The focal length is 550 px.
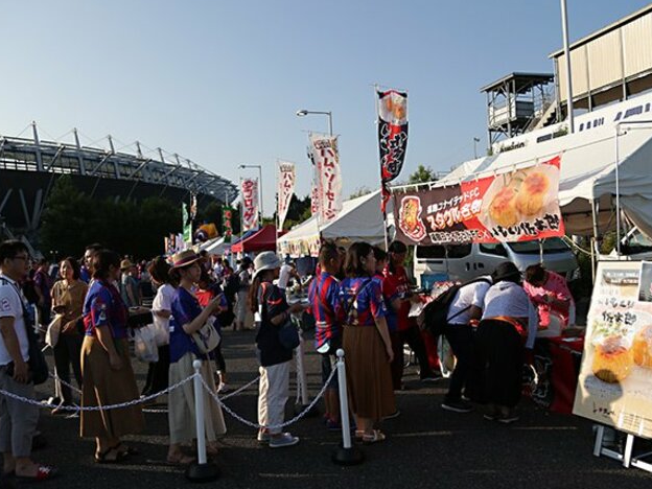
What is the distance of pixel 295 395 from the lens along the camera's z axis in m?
6.58

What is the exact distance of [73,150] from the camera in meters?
67.5

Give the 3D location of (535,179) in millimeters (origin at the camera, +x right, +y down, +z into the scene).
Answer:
(2292, -713, 6020)

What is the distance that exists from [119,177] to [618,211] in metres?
74.6

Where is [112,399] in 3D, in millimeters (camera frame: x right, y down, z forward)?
(-1723, 1251, 4391)

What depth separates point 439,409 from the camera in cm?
572

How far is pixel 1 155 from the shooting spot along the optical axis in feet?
190

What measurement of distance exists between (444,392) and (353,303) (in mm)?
2405

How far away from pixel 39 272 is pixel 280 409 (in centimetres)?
848

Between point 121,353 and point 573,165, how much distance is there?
5.48 meters

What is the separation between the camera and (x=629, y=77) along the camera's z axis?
26893 millimetres

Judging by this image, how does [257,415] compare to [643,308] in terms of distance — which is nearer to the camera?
[643,308]

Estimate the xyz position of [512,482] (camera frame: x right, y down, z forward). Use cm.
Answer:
(131, 167, 383)

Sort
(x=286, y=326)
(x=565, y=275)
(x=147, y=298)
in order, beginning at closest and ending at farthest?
(x=286, y=326) → (x=565, y=275) → (x=147, y=298)

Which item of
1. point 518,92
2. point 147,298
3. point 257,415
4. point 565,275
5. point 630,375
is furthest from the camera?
point 518,92

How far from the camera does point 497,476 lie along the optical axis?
12.9ft

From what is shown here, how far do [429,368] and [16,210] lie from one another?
64.4 metres

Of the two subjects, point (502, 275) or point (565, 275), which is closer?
point (502, 275)

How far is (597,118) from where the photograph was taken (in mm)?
13058

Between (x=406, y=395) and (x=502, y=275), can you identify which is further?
(x=406, y=395)

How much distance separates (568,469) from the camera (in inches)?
157

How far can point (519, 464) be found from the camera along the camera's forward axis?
4.14 m

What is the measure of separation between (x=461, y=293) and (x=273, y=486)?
2.79 m
